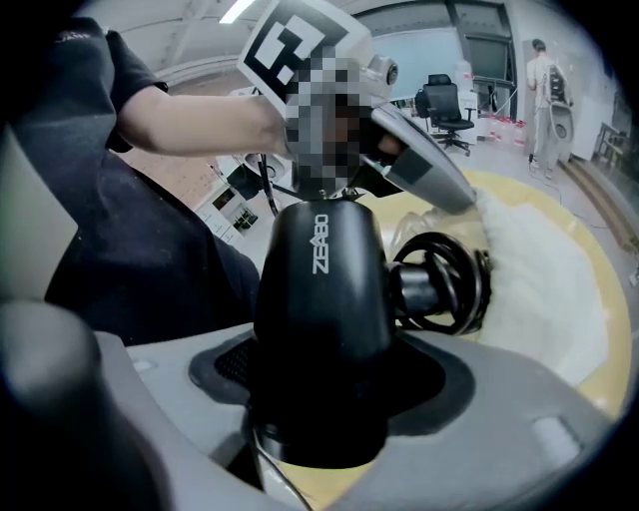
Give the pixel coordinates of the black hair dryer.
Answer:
(319, 299)

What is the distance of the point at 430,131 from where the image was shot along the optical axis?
199.5cm

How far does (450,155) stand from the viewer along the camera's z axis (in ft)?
5.24

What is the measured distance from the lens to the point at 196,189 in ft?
5.82
